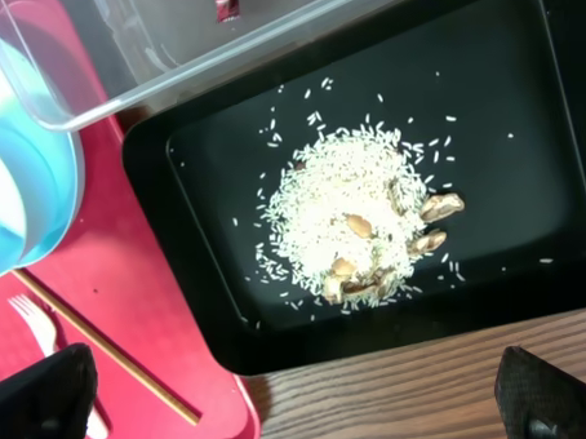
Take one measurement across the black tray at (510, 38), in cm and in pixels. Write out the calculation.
Physical size ≈ 18.9 cm
Edges: (351, 27), (417, 341)
Size in the image = √((417 - 351)² + (341 - 27)²) = 321 px
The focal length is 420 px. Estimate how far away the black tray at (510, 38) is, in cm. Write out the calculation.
Depth = focal length · physical size / size in the image = 420 · 18.9 / 321 = 24.7 cm
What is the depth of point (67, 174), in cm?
30.6
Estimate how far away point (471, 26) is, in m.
0.236
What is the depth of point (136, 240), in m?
0.322
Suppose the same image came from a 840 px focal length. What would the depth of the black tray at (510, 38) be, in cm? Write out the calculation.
Depth = focal length · physical size / size in the image = 840 · 18.9 / 321 = 49.5 cm
